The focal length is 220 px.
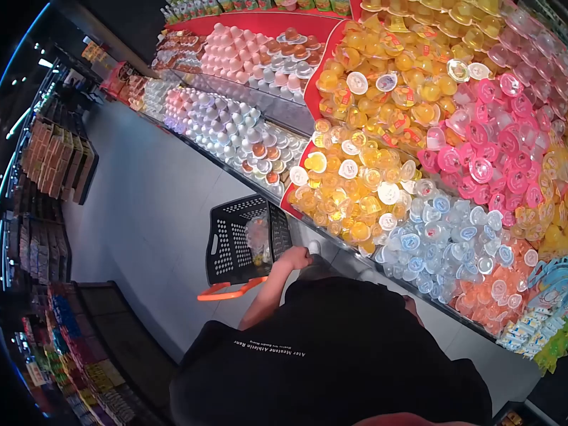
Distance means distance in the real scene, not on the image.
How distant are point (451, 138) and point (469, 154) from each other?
0.178 ft

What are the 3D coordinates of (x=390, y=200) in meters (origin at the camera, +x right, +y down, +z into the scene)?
(0.260, -0.032, 0.490)

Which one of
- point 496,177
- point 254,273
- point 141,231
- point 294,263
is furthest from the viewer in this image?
point 141,231

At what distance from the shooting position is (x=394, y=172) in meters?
0.463

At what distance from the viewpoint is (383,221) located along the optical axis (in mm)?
532

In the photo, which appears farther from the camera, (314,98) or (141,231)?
(141,231)

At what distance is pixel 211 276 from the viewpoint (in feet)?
3.512

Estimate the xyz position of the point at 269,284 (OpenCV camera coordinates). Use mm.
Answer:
(-39, 180, 535)

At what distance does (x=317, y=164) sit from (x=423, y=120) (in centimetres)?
29.5

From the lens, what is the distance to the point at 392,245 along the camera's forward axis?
526 millimetres

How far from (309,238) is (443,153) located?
1.330 m

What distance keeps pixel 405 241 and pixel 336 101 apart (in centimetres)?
38.5

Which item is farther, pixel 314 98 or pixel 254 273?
pixel 254 273

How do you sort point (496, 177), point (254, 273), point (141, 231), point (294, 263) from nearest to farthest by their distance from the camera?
point (496, 177) → point (294, 263) → point (254, 273) → point (141, 231)

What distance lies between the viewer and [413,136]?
15.26 inches

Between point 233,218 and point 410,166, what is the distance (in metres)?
1.205

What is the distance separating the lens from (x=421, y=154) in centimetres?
40.7

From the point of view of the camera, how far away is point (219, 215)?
129.9 cm

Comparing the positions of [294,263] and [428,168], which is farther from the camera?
[294,263]

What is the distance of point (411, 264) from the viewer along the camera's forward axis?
50.4 centimetres

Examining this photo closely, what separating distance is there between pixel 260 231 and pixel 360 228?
38.12 inches

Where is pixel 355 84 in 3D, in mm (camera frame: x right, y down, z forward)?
(158, -298, 420)

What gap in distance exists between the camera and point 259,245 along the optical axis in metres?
1.508
